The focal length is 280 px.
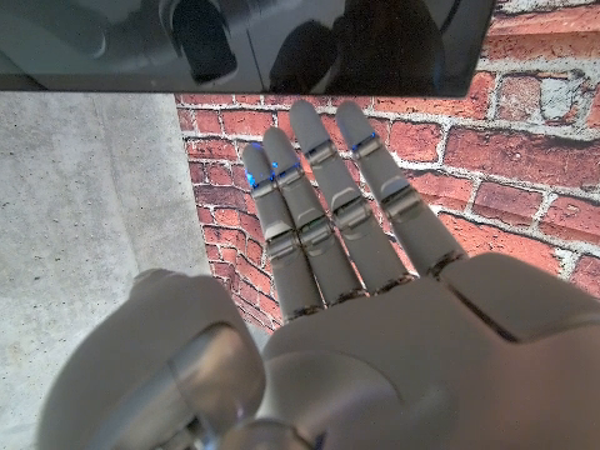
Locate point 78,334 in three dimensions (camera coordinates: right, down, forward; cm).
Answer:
(-63.6, 29.0, 82.8)

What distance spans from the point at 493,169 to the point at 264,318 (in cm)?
70.9

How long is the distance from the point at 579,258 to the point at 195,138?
34.88 inches

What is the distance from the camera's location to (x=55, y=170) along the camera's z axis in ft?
2.365

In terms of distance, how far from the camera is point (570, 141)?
347 mm

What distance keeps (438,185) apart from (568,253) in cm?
20.0

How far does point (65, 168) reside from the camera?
736 millimetres

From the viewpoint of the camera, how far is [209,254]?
1.034m

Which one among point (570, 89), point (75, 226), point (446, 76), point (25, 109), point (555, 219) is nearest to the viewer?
point (446, 76)

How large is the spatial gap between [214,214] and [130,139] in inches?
11.81

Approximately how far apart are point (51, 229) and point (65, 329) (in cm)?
26.6

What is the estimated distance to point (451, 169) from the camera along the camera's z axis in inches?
17.74

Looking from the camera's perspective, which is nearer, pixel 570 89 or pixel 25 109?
pixel 570 89

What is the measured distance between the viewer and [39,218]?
71.3 centimetres

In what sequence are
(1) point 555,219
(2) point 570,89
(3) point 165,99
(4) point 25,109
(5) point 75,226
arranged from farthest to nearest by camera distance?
1. (3) point 165,99
2. (5) point 75,226
3. (4) point 25,109
4. (1) point 555,219
5. (2) point 570,89

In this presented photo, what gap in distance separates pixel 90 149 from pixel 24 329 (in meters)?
0.449

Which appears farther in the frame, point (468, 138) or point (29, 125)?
point (29, 125)

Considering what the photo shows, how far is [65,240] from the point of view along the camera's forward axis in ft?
2.507

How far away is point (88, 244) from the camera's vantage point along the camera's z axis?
806 mm

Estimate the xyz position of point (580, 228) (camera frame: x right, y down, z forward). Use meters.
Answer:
(0.387, 0.004, 0.364)

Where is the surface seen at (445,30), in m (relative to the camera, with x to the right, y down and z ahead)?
(0.062, -0.076, 0.117)

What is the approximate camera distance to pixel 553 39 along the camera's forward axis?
1.103 feet

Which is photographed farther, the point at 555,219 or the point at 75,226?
the point at 75,226
